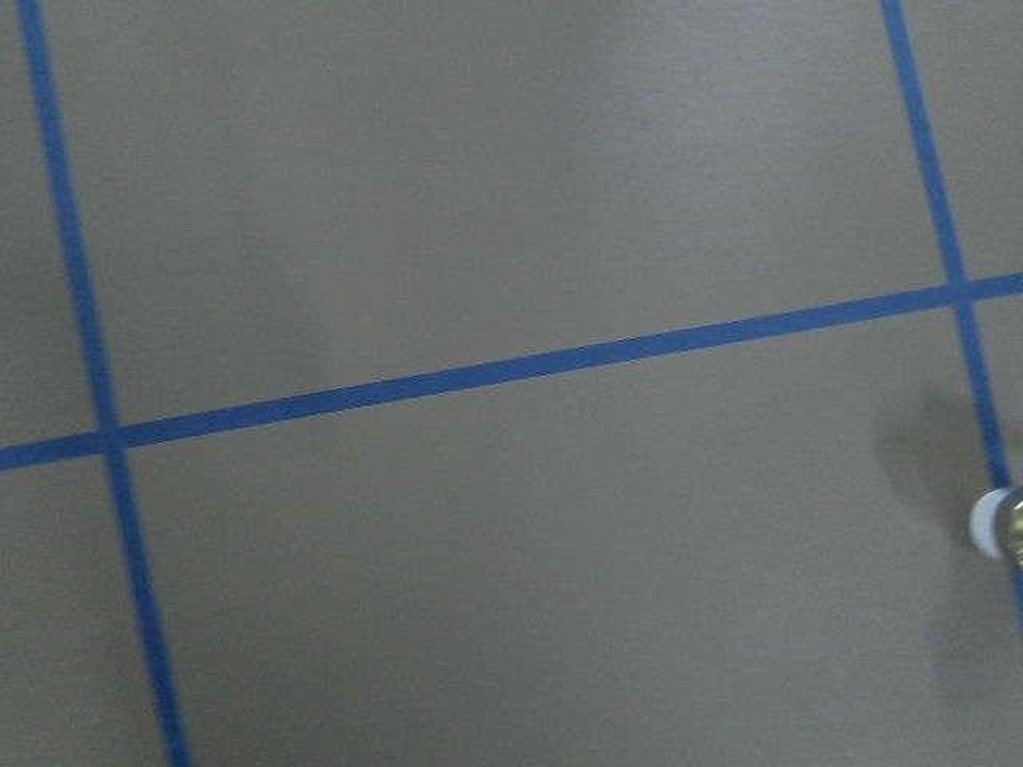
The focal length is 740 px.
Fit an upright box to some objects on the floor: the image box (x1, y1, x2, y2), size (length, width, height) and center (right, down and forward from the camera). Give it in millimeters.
white round object: [970, 489, 1010, 559], [31, 10, 20], [221, 63, 342] mm

